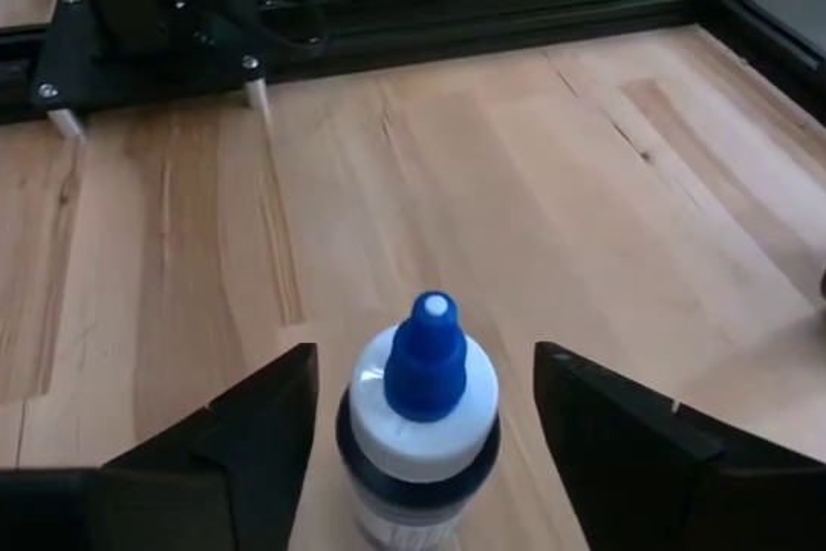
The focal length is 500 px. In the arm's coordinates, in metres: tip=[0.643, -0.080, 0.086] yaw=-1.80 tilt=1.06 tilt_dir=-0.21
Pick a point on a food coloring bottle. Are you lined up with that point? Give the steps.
Food coloring bottle: at (422, 410)
Spot straight below the gripper: (427, 484)
Offset right in the image ~ -0.004 m
Offset up in the image ~ -0.019 m, after correcting for the viewing angle (in raw pixels, the point is above the landing spot)
Image right, in the arm's axes = (cos(yaw), sin(yaw)) = (cos(-1.80), sin(-1.80)) = (-0.227, -0.974)
Image up, in the arm's axes = (-sin(yaw), cos(yaw)) = (0.974, -0.227)
Move = offset right * image right + offset up * image up = -0.004 * (-0.227, -0.974) + (-0.019) * (0.974, -0.227) = (-0.018, 0.008) m
Target = tip + move = (0.643, -0.080) + (-0.018, 0.008) = (0.625, -0.072) m
Distance to move = sqrt((-0.018)**2 + 0.008**2) = 0.01970 m
Lined up (within 0.02 m)? 0.01970 < 0.02, so yes
